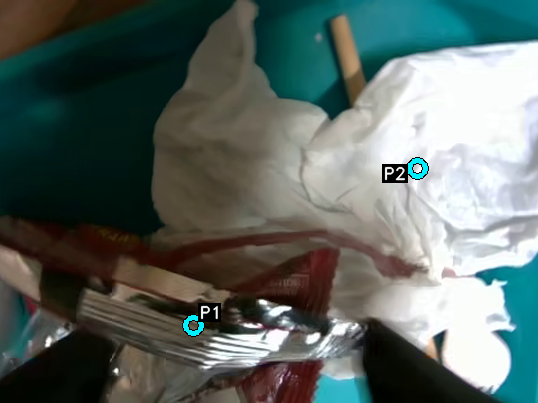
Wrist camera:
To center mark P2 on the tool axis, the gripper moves 0.045 m right and 0.040 m up.
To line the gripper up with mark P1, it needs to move 0.009 m left.
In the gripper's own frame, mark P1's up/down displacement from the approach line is 0.013 m up.
